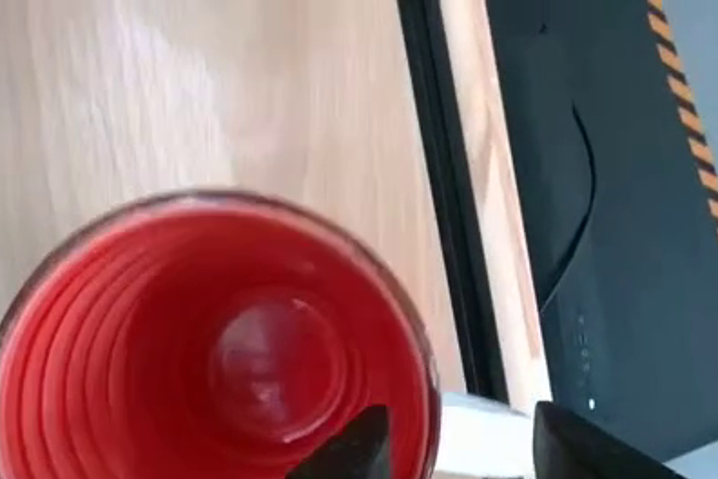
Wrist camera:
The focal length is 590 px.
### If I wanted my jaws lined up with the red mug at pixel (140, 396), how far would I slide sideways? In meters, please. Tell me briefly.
About 0.082 meters left.

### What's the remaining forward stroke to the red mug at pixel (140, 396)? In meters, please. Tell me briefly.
Something like 0.042 meters.

